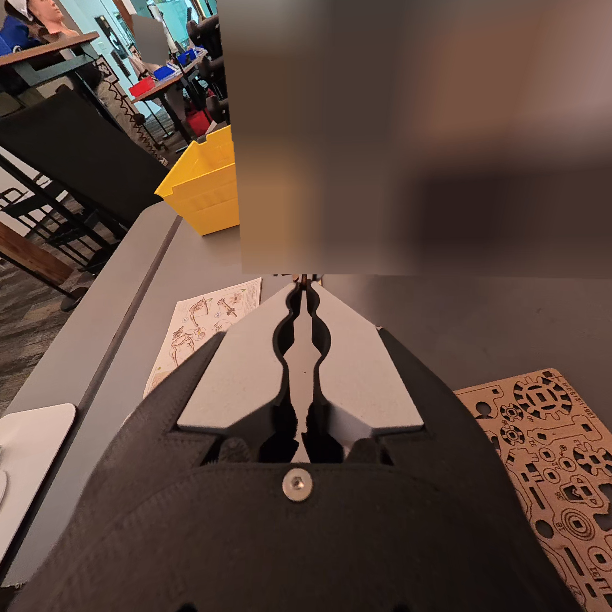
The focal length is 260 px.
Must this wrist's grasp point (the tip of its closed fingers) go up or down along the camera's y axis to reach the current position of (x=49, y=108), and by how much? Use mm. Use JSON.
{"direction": "up", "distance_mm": 562}

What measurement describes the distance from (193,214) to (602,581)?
55.6 cm

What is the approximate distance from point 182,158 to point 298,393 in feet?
1.639

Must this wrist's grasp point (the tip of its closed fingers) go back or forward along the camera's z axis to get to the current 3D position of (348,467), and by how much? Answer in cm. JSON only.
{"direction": "back", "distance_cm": 10.0}

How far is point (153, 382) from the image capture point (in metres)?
0.304

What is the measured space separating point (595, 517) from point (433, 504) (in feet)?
0.592

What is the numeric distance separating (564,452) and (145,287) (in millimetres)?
542

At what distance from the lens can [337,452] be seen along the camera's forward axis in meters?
0.199

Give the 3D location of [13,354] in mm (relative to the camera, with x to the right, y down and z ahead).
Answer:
(-2228, 370, 1954)

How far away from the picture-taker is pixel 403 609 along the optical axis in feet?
0.121

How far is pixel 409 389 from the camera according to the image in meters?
0.074

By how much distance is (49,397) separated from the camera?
36.0 centimetres

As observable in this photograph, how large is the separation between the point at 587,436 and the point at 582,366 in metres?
0.050

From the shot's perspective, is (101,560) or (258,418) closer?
(101,560)

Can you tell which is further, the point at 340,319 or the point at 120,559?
the point at 340,319

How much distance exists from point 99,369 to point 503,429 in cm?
46.0

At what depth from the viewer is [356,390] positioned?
0.240 feet

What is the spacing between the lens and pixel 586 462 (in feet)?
0.498

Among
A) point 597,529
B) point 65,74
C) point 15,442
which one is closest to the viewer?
point 597,529

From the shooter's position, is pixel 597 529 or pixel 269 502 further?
pixel 597 529

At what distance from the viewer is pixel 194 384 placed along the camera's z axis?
0.076 metres

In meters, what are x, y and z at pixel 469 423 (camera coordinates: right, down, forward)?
(0.041, 0.030, 0.065)

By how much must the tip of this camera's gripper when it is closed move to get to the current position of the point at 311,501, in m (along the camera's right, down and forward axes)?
(0.002, 0.051, -0.105)

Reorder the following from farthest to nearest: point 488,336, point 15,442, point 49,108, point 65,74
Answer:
point 65,74 → point 49,108 → point 15,442 → point 488,336

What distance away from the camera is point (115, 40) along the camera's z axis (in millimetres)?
4499

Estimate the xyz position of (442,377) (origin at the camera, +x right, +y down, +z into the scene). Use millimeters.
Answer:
(110, 58, 207)

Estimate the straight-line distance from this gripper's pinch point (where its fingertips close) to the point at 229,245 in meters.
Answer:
0.328
